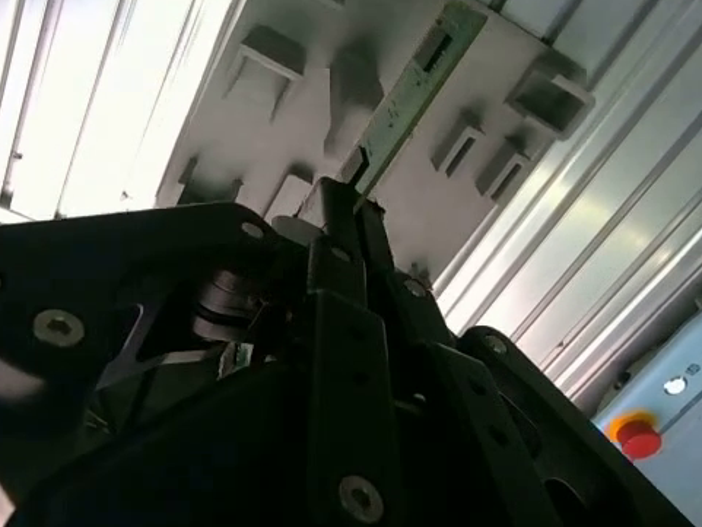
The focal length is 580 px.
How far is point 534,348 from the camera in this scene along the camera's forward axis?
48.6 centimetres

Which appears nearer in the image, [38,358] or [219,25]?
[38,358]

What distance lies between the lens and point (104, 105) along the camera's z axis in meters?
0.37

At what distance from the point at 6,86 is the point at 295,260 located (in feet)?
1.11

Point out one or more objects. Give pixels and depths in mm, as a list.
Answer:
- stick (422,81): 158 mm

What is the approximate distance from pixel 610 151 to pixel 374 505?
0.39 meters

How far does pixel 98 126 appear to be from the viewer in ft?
1.22

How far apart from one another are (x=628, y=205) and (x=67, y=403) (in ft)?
1.40

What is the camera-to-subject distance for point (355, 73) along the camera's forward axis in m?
0.34

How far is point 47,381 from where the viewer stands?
6.3cm

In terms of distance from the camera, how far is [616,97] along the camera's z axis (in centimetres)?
37.9

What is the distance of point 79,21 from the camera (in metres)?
0.34

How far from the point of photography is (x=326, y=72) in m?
0.35

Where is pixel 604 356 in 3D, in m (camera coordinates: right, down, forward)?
(0.208, 0.077, 0.493)

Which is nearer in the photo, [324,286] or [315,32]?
[324,286]

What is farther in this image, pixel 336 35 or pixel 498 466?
pixel 336 35

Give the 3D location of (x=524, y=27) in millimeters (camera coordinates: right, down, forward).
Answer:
(104, -143, 353)

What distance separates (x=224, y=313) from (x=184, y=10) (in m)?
0.29
